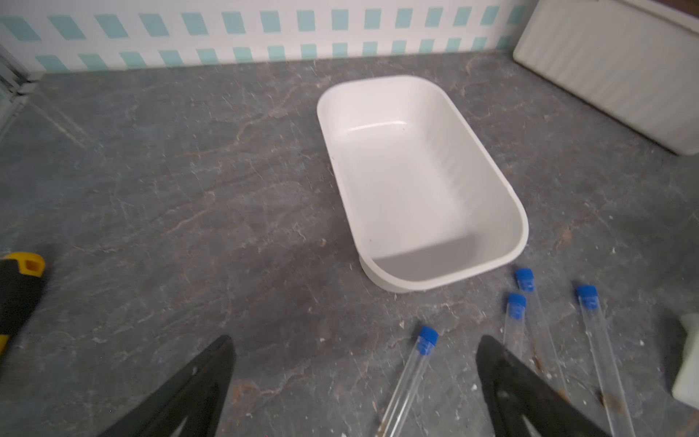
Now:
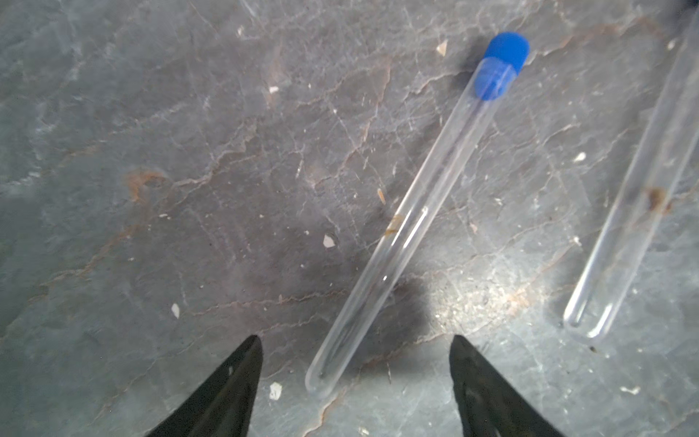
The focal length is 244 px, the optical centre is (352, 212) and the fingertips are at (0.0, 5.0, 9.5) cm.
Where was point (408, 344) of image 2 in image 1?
out of view
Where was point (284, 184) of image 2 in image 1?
[322, 396]
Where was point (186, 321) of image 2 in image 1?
out of view
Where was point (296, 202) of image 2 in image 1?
[327, 409]
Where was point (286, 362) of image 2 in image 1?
out of view
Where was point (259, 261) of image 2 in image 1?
out of view
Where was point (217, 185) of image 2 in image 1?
[284, 394]
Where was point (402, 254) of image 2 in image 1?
out of view
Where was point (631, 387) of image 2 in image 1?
out of view
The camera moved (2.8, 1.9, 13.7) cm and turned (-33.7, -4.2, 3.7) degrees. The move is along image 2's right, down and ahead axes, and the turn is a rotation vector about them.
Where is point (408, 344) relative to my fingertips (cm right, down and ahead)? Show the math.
Same point in image 1: out of view, so can't triangulate
Estimated depth ~ 11.3 cm
Right of the camera ~ 2.6 cm
Down from the camera ~ 5.7 cm
Offset = (right, down, depth) - fingertips = (2.6, 5.7, 11.3) - (0.0, 5.0, 9.5) = (2.6, 0.7, 1.8) cm
Would the fingertips close on that exact spot? maybe
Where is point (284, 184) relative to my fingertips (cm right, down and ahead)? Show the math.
Same point in image 1: (322, 396)
Lens distortion: small
Without the rotation = (322, 396) rotated by (33.7, 4.2, -3.7) degrees = (350, 226)
Shift in x = 350 - 284 = 66 px
Pixels from centre = 350 - 352 = -2 px
Depth = (focal length * move right - pixels from centre * move ahead) / shift = (244 * 2.8 - (-2) * 13.7) / 66 = (683.2 - (-27.4)) / 66 = 710.6 / 66 = 10.8 cm
Right of the camera = (x - centre x) * depth / focal length = (284 - 352) * 10.8 / 244 = -3.0 cm
Down from the camera = (y - centre y) * depth / focal length = (184 - 212) * 10.8 / 244 = -1.2 cm
Offset = (right, down, depth) - fingertips = (-3.0, -1.2, 10.8) - (0.0, 5.0, 9.5) = (-3.0, -6.2, 1.3) cm
Would the fingertips close on that exact spot? no
